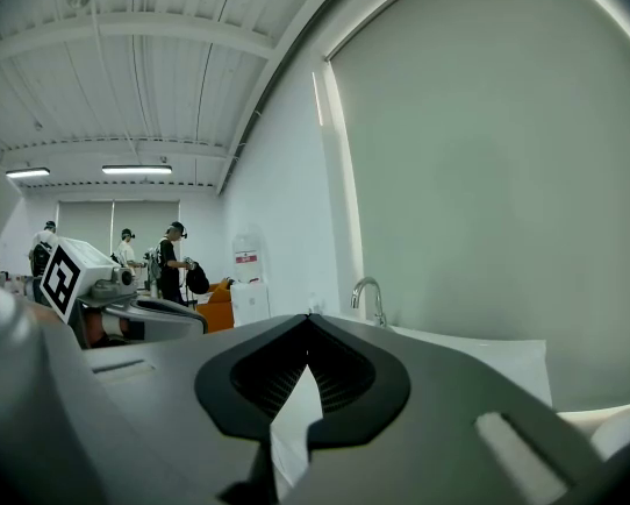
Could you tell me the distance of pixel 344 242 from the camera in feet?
2.774

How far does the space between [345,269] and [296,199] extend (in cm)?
51.8

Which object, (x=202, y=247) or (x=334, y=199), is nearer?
(x=334, y=199)

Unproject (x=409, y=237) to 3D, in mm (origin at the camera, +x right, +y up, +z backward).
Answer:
(384, 52, -662)

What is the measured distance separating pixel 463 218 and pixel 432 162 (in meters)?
0.235

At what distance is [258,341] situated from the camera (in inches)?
3.15

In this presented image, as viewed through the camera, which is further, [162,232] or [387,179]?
[162,232]

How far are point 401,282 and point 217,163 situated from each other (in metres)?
3.446

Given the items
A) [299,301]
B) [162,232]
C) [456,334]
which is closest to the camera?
[456,334]

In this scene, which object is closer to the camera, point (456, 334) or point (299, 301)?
point (456, 334)

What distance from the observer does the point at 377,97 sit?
65.1 centimetres

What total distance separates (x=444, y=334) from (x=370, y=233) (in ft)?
1.761

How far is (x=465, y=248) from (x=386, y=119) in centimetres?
64.9

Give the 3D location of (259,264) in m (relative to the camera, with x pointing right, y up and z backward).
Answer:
(-0.512, -0.119, -1.602)

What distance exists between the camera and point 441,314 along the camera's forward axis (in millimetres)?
576

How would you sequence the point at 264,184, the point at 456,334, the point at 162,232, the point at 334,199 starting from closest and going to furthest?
the point at 456,334 < the point at 334,199 < the point at 264,184 < the point at 162,232

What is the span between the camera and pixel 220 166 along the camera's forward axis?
2.887m

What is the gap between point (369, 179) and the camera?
0.785 meters

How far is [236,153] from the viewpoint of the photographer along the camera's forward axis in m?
2.304

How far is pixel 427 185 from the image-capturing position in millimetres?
570

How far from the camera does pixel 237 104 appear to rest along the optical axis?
4.884ft

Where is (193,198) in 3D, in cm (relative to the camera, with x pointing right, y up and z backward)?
(-286.8, 120.7, -351.6)

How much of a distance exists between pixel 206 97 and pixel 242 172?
3.442ft
